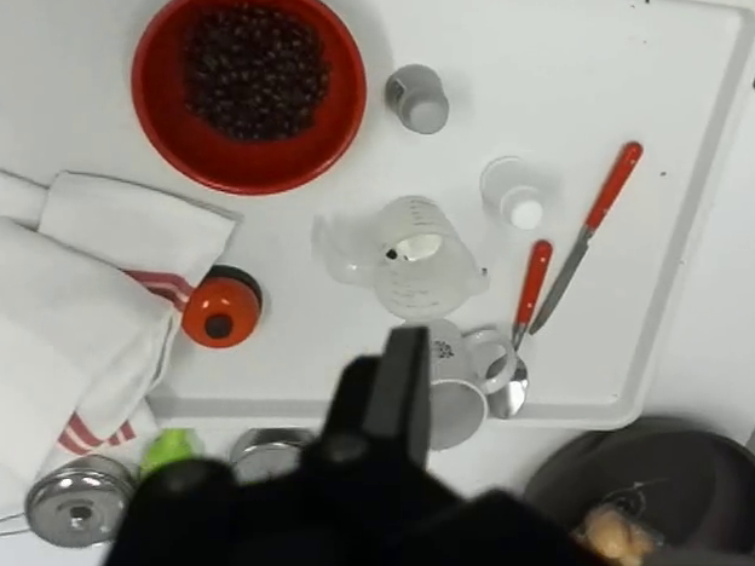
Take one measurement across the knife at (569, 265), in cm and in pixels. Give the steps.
Real size ≈ 20.9 cm
Edges: (533, 333), (637, 141)
Apparent size = √((637 − 533)² + (333 − 141)²) = 218 px
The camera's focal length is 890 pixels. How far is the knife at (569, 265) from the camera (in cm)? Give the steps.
Distance from the camera = focal length × real size / apparent size = 890 × 20.9 / 218 = 85.3 cm
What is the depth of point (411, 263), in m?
0.741
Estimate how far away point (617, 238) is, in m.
0.830
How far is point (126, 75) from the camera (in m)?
0.665
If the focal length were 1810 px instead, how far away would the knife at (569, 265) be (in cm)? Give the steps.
Distance from the camera = focal length × real size / apparent size = 1810 × 20.9 / 218 = 173.5 cm
